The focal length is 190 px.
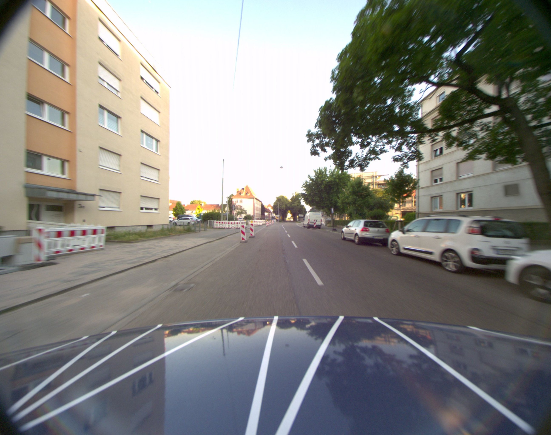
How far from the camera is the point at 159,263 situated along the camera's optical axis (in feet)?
24.0

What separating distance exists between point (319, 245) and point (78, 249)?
41.2 ft

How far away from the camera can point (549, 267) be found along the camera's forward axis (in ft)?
11.0

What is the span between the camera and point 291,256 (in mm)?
8781

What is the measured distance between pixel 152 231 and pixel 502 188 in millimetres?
27993

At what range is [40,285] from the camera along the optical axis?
15.5 feet

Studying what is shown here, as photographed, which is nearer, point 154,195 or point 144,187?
point 144,187

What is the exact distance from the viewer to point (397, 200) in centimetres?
1573

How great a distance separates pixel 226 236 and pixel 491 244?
1630 cm

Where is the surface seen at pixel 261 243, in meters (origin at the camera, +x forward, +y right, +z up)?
(13.30, -1.02, -1.63)

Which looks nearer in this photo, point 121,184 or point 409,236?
point 409,236

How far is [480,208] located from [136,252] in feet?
84.8

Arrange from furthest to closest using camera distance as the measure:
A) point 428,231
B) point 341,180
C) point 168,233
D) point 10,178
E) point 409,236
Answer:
point 341,180 > point 168,233 > point 10,178 > point 409,236 > point 428,231

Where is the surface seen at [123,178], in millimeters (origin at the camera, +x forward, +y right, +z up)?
(14396, -11402, 3057)

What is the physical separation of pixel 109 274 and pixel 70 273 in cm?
121

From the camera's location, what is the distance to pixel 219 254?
9.43m

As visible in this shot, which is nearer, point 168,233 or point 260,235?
point 168,233

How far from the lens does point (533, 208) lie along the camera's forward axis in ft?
44.0

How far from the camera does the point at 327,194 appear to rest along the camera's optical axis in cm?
3395

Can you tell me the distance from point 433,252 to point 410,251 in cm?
101

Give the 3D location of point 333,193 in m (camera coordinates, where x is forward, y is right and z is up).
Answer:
(33.28, 9.81, 4.44)

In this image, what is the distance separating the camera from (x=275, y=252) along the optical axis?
389 inches

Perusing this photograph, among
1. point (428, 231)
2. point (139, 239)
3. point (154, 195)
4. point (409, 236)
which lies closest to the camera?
point (428, 231)
